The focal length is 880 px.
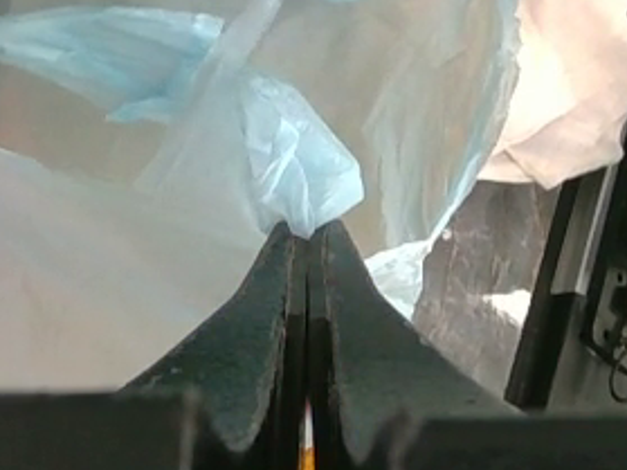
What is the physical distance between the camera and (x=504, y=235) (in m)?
0.521

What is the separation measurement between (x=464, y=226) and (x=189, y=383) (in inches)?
16.88

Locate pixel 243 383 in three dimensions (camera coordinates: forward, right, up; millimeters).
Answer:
(82, -6, -13)

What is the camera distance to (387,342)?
93 mm

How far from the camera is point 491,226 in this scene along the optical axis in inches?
20.24

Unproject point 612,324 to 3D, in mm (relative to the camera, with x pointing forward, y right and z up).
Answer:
(565, 189, -56)

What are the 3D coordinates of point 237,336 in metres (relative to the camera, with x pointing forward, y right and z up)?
(0.094, -0.008, -0.010)

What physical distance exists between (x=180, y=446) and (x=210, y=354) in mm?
55

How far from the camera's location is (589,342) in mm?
555

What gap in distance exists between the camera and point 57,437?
0.110ft

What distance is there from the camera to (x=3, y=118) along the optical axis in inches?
12.44

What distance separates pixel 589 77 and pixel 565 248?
0.364 ft

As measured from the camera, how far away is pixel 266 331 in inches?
3.76

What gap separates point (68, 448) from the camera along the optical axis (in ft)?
0.109

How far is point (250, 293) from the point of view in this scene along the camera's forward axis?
10.8 centimetres
